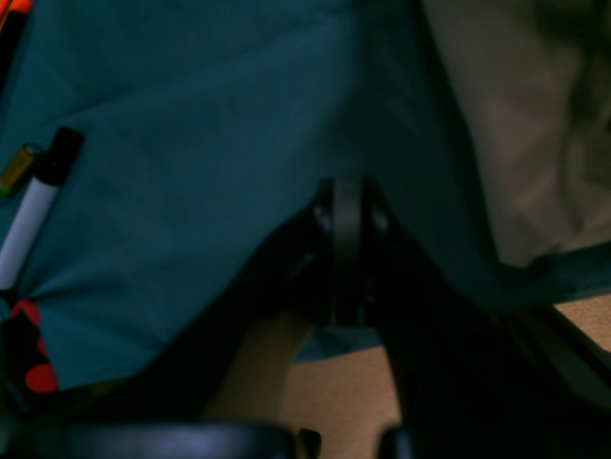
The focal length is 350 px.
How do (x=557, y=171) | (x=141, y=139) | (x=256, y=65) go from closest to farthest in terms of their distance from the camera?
(x=557, y=171), (x=256, y=65), (x=141, y=139)

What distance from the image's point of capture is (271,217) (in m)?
0.205

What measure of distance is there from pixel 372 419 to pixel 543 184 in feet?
3.375

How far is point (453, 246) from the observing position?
164 mm

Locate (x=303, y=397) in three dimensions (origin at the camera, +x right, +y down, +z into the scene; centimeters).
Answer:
(-0.4, 52.3, 107.8)

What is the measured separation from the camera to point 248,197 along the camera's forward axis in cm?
21.1

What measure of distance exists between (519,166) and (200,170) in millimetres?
178

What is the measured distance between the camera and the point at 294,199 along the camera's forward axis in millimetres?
198

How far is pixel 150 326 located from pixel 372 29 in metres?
0.230

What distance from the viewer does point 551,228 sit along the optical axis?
5.70 inches

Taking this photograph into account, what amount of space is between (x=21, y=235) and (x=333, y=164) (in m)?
0.245

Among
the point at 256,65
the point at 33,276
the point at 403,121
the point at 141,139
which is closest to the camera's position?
the point at 403,121

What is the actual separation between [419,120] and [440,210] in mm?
46

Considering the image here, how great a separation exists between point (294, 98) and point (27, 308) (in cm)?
26.2

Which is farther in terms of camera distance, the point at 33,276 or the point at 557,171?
the point at 33,276

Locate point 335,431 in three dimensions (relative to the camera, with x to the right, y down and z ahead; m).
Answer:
(0.092, 0.615, 1.042)

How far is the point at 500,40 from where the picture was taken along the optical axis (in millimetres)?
149

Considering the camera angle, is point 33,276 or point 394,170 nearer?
point 394,170

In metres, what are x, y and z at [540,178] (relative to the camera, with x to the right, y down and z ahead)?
(0.107, -0.023, 0.146)

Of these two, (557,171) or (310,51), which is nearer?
(557,171)

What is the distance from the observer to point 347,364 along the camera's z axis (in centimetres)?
101.0

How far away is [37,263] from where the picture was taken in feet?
0.953

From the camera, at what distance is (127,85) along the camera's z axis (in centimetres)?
24.2
